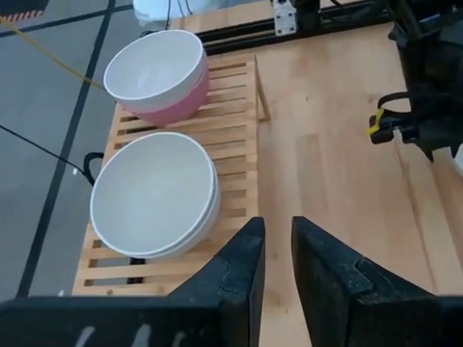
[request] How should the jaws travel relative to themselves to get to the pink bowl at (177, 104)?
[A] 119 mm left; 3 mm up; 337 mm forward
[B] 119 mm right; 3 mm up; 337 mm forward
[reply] [A] 119 mm left; 3 mm up; 337 mm forward
